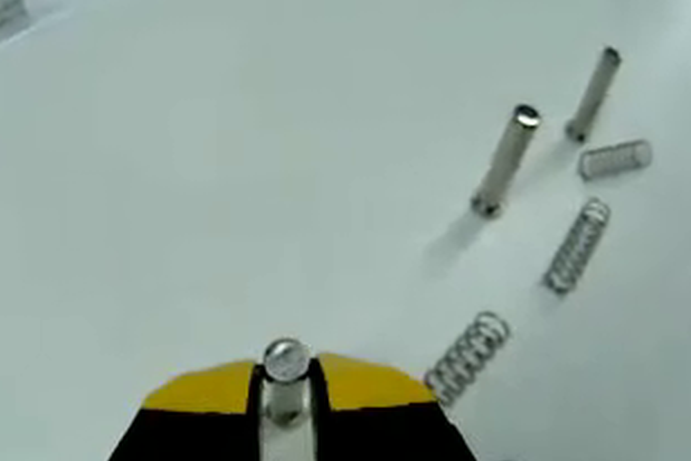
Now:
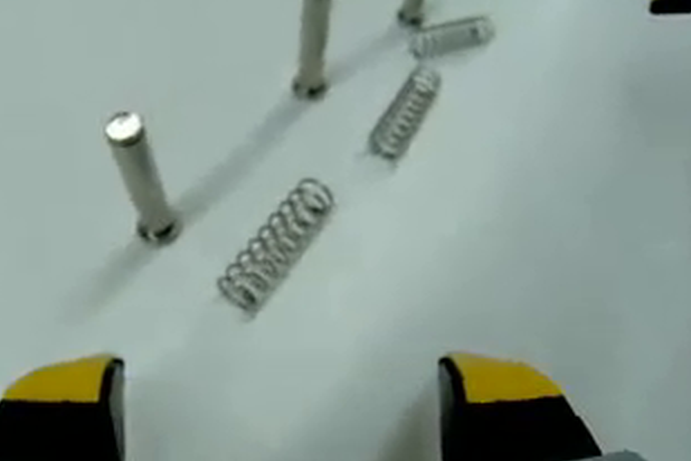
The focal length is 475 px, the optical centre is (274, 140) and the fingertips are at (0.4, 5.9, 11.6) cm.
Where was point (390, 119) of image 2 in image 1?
[565, 255]
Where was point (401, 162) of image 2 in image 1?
[569, 295]
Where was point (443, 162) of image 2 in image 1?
[603, 299]
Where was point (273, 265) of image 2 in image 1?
[448, 395]
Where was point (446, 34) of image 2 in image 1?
[609, 156]
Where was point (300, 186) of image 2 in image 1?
[479, 319]
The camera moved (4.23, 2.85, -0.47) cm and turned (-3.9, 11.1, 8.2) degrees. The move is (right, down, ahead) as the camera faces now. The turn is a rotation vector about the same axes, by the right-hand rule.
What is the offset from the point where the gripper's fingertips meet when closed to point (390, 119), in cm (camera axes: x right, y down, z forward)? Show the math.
Same point in image 1: (565, 255)
Lens distortion: too large to triangulate
Depth by eye ≈ 20.1 cm
Right of the camera = (x − centre x) × depth / focal length = (390 − 274) × 20.1 / 475 = 4.9 cm
Down from the camera = (y − centre y) × depth / focal length = (119 − 140) × 20.1 / 475 = -0.9 cm
Offset = (right, down, depth) − fingertips = (4.9, -0.9, 20.1) − (0.4, 5.9, 11.6) = (4.5, -6.8, 8.5) cm
Would closing now pinch that exact spot? no
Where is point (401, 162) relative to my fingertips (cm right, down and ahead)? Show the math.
Same point in image 1: (569, 295)
Lens distortion: too large to triangulate
Depth by eye ≈ 19.6 cm
Right of the camera ≈ 5.4 cm
Down from the camera ≈ 0.9 cm
Offset = (right, down, depth) − fingertips = (5.4, 0.9, 19.6) − (0.4, 5.9, 11.6) = (5.0, -5.0, 8.0) cm
Would closing now pinch that exact spot? no
